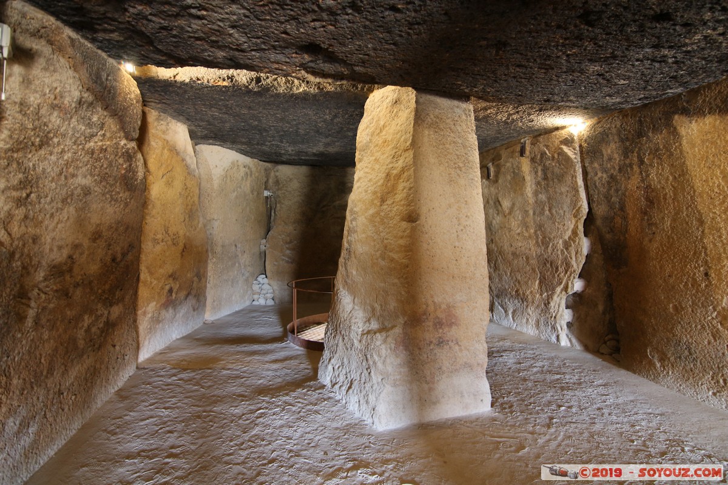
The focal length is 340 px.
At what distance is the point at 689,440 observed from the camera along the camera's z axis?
1873 mm

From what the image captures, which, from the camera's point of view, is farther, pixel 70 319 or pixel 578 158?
pixel 578 158

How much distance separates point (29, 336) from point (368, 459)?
169 centimetres

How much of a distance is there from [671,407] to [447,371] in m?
1.54

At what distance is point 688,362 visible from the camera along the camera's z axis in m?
2.36

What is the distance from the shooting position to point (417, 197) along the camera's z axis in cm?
204

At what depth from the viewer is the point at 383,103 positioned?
2311 millimetres

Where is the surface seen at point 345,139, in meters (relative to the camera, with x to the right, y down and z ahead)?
(-0.21, -1.17, 3.83)

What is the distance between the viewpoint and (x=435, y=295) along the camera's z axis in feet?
6.87

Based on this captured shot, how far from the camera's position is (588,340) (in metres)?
3.28

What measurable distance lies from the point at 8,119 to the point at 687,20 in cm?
281

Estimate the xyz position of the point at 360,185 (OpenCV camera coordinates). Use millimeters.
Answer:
(-29, -418, 2467)

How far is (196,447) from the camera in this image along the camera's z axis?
1.79 m

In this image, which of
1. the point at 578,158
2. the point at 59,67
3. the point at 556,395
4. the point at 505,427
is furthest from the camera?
the point at 578,158

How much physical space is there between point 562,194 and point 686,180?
3.53 ft

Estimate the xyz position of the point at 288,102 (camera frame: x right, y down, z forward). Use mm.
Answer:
(-603, -1117, 2701)

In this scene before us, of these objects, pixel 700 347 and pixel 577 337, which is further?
pixel 577 337

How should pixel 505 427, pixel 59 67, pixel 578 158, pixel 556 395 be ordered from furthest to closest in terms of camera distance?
pixel 578 158, pixel 556 395, pixel 505 427, pixel 59 67

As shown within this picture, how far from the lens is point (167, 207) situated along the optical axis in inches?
128

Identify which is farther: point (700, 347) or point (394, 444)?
point (700, 347)

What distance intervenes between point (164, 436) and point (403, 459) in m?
1.32

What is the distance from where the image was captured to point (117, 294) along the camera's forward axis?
89.9 inches

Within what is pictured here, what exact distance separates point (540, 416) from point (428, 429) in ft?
2.43
